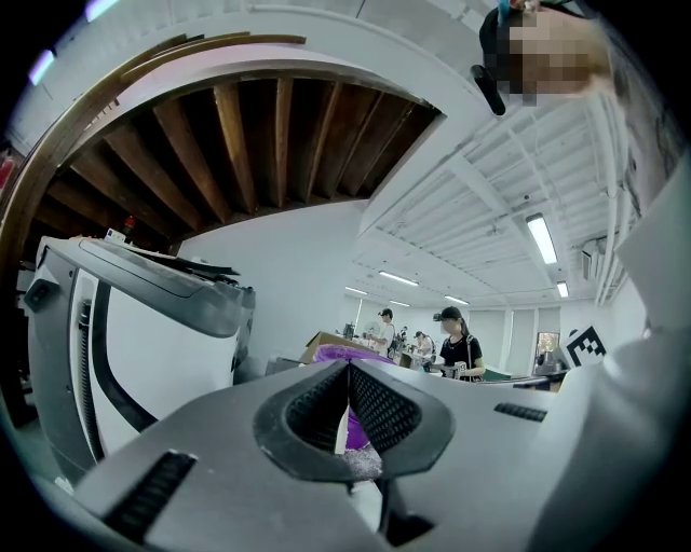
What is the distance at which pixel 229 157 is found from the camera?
72.1 cm

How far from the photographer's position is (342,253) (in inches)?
68.64

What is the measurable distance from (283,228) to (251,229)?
317mm

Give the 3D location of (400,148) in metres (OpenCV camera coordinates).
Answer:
(0.489, -1.172, 1.180)

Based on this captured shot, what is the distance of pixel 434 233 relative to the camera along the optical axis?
7.724 feet

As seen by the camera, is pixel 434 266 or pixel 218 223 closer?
pixel 218 223

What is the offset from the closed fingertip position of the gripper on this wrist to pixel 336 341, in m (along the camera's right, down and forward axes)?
(-0.072, 0.399, 1.032)

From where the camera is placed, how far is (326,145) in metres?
1.03

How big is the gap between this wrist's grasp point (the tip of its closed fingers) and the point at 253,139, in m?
1.26

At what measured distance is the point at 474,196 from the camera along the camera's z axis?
1.45 m

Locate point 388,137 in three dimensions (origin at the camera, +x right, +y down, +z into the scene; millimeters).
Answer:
(327, -1084, 987)

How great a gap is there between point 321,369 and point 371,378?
3.2cm

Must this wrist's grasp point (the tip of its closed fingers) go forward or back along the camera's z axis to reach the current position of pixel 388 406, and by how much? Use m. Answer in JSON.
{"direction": "back", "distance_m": 0.043}

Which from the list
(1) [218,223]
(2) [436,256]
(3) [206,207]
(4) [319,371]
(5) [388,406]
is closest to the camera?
(5) [388,406]

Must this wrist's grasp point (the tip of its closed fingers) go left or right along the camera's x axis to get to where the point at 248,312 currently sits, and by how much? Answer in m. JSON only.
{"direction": "left", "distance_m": 0.676}

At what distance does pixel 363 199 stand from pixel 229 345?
194.1cm

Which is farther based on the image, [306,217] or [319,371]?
[306,217]

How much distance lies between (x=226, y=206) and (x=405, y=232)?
2487mm

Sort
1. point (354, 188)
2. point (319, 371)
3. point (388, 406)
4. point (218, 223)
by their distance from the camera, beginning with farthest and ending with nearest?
1. point (354, 188)
2. point (218, 223)
3. point (319, 371)
4. point (388, 406)

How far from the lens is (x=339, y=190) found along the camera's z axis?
172.6 cm

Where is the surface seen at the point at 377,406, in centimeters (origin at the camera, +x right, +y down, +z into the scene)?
(1.7, 6.9, 7.4)

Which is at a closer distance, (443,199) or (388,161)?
(388,161)

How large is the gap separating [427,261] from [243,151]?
11.224 ft

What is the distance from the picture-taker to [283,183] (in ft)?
4.12

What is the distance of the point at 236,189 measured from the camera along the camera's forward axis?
3.373ft

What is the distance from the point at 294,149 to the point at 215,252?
3.718 feet

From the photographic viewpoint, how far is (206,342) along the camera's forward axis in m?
0.27
